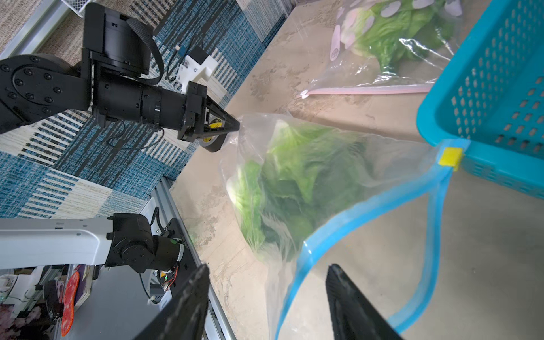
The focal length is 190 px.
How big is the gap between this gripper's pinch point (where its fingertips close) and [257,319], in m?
0.249

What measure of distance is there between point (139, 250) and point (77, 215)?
0.404 metres

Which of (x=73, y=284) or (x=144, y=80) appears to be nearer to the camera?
(x=144, y=80)

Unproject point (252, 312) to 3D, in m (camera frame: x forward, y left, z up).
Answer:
(0.294, 0.026, -0.206)

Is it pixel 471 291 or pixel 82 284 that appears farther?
pixel 82 284

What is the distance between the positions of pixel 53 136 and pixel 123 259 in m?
0.390

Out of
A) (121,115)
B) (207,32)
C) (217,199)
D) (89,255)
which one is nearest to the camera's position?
(121,115)

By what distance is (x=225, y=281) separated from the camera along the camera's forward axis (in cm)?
34.5

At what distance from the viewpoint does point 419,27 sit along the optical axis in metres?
0.254

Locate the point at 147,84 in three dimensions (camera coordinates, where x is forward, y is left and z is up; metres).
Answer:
(0.281, 0.179, 0.115)

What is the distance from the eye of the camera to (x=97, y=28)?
0.749ft

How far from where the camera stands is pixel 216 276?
1.183 feet

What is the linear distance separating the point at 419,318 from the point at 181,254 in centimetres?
42.0

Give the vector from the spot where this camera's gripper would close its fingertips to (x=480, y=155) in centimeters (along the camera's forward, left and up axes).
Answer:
(4.4, -15.4, 5.9)

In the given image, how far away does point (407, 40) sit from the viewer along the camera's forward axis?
264mm

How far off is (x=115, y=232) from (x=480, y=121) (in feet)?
1.779

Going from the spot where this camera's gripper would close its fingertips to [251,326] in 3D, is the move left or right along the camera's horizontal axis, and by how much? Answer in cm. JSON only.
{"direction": "left", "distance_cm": 2.7}

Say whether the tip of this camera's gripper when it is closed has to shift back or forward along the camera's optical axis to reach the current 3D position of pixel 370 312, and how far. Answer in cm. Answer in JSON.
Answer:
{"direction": "back", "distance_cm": 3.0}

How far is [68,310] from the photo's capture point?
58.8 centimetres

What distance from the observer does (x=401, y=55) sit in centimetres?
27.2

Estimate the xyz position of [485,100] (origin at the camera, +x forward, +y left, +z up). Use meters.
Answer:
(0.205, -0.233, 0.068)

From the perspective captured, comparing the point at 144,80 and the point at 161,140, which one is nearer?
the point at 144,80

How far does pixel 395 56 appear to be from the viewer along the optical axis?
27.6 cm

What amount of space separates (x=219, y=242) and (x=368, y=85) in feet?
1.248

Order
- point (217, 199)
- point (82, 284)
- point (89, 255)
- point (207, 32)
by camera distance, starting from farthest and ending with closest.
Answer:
point (82, 284)
point (207, 32)
point (217, 199)
point (89, 255)

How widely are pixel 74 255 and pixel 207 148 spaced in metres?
0.325

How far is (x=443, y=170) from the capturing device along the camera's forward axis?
0.136 m
